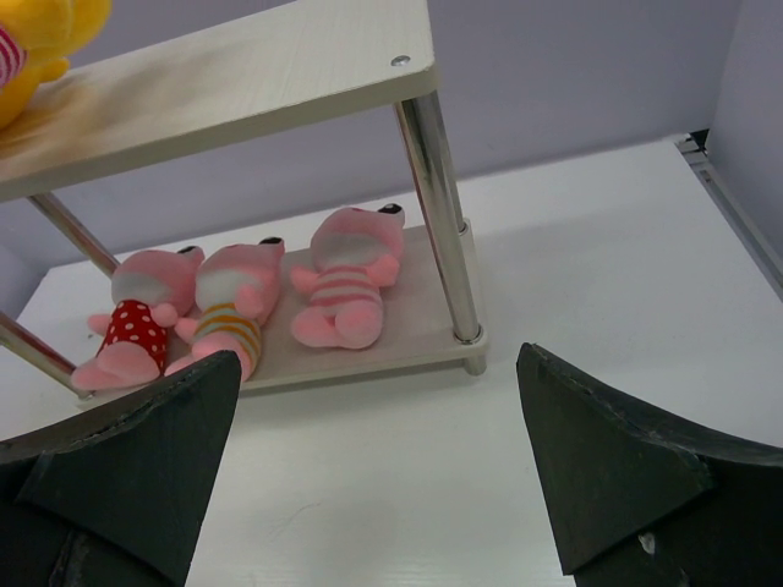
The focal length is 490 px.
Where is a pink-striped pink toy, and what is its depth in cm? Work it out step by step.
Position in the image: (357, 243)
Endpoints: (342, 347), (349, 207)
Apparent size = √((349 - 342)² + (347 - 207)²) = 140 px
Physical size ≈ 15.3 cm
Depth = focal length × physical size / apparent size = 490 × 15.3 / 140 = 53.5 cm
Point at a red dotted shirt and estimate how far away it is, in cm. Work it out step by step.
Position in the image: (131, 324)
Endpoints: (110, 324), (166, 340)
Apparent size = √((166 - 110)² + (340 - 324)²) = 58 px
Physical size ≈ 6.2 cm
Depth = focal length × physical size / apparent size = 490 × 6.2 / 58 = 52.4 cm
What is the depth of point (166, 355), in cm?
55.6
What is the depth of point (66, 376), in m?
0.541
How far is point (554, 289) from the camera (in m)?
0.581
